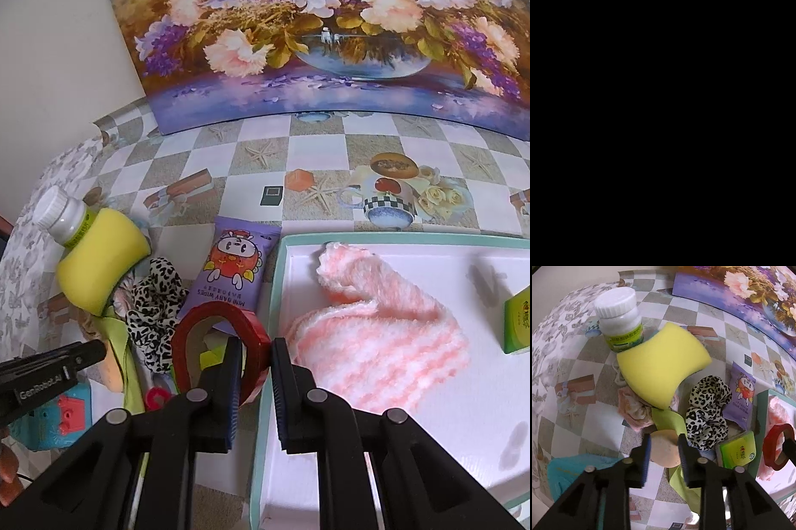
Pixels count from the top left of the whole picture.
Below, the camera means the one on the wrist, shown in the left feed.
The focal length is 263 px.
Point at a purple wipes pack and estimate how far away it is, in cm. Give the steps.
Location: (231, 269)
Edges: (204, 262), (260, 283)
Size in the image = sqrt((260 - 204)^2 + (283 - 262)^2) = 60 px
True size: about 5.1 cm
Distance from the camera = focal length * true size / size in the image = 263 * 5.1 / 60 = 22.4 cm
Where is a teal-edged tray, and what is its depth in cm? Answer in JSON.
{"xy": [278, 282], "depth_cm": 19.1}
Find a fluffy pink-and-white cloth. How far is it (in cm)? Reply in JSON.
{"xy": [368, 342], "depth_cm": 14.1}
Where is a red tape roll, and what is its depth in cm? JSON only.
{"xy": [206, 321], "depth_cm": 13.2}
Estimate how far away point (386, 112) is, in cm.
25.9
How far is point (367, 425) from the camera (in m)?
0.067
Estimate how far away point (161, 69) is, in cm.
26.8
